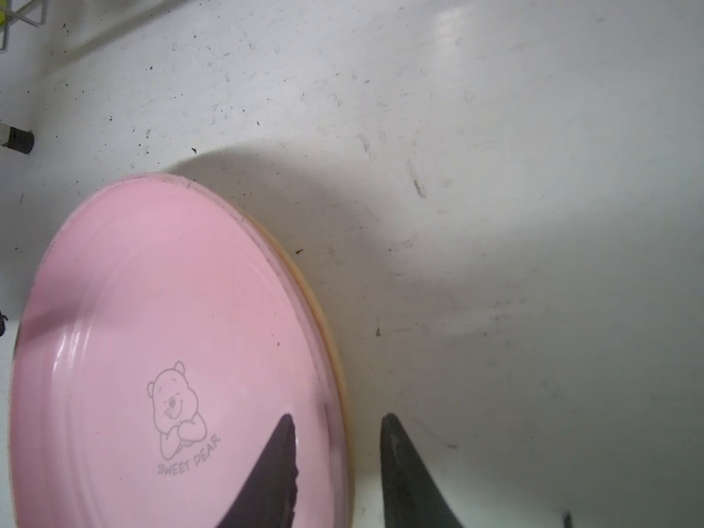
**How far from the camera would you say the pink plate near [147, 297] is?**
14.3 cm

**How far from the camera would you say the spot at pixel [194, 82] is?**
16.3 cm

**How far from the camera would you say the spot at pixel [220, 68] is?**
15.7 cm

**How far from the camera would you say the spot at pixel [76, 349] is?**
16.1 cm

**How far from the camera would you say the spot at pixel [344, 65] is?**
13.4 cm

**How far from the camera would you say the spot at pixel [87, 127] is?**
19.2 cm

